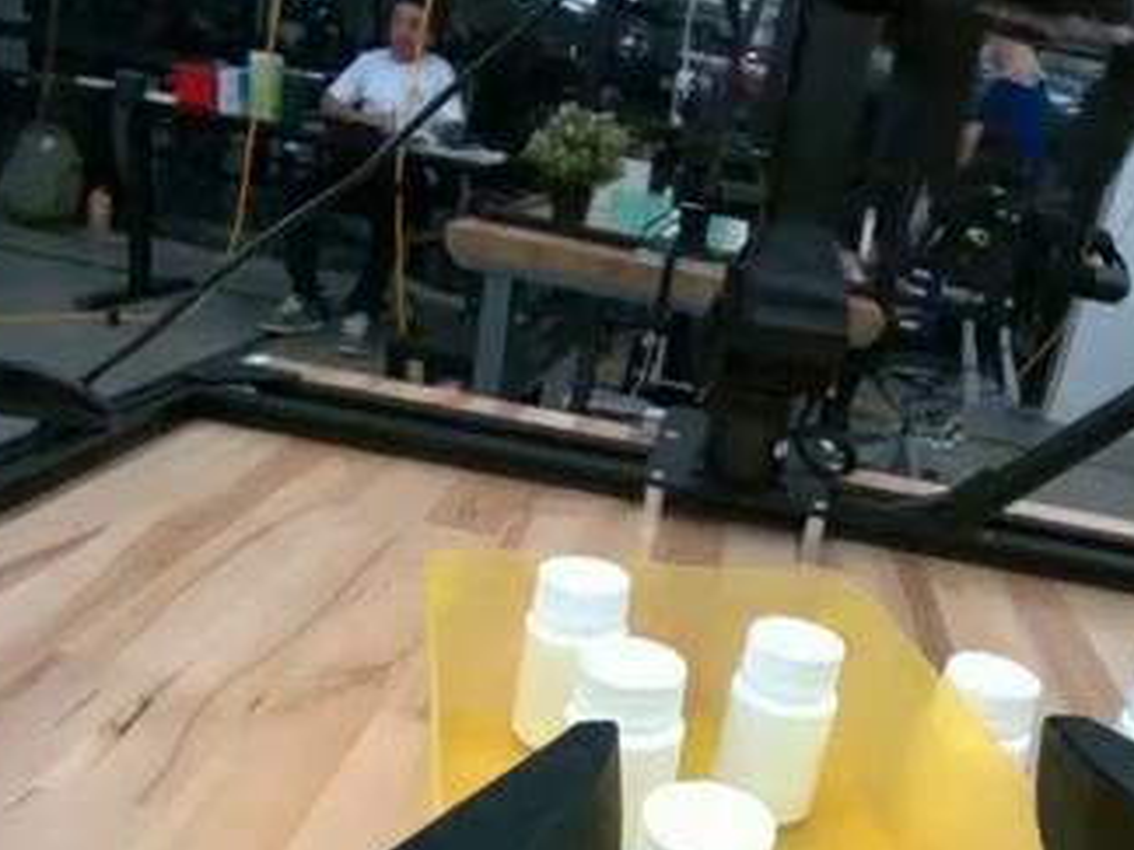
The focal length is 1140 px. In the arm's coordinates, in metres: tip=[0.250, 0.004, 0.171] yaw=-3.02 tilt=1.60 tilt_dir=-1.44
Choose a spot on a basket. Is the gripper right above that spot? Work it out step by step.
Basket: pixel (488, 690)
Going straight down, the gripper lands: below the image
Gap right in the image ~ -0.086 m
Gap up in the image ~ 0.323 m
Image right, in the arm's axes = (cos(yaw), sin(yaw)) = (cos(-3.02), sin(-3.02)) = (-0.993, -0.121)
Image up, in the arm's axes = (-sin(yaw), cos(yaw)) = (0.121, -0.993)
Move = gap right * image right + gap up * image up = -0.086 * (-0.993, -0.121) + 0.323 * (0.121, -0.993) = (0.124, -0.310) m
Target = tip + move = (0.250, 0.004) + (0.124, -0.310) = (0.374, -0.306) m
Distance to move = sqrt(0.124**2 + (-0.310)**2) = 0.334 m
Lined up (within 0.02 m)? 0.334 >= 0.02, so no
